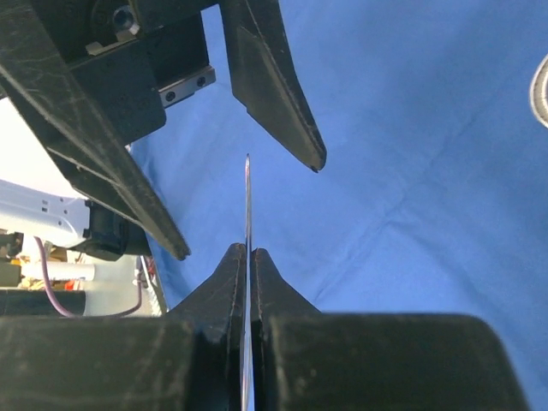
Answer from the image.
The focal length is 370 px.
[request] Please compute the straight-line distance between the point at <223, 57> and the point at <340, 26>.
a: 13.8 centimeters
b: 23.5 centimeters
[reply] b
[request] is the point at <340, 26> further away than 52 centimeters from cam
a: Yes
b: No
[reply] b
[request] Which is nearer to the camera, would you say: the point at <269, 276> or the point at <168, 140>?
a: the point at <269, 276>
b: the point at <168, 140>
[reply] a
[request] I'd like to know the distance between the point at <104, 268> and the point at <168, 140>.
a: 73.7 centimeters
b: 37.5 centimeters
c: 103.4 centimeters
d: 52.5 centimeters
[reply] b
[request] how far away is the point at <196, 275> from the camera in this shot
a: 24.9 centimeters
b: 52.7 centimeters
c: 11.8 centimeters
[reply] b
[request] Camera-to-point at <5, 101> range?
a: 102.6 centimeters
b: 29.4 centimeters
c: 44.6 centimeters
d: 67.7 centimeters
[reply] d
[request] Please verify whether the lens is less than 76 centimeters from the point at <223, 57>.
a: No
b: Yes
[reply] b
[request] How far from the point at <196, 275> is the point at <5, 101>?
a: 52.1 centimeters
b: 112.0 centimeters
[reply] a
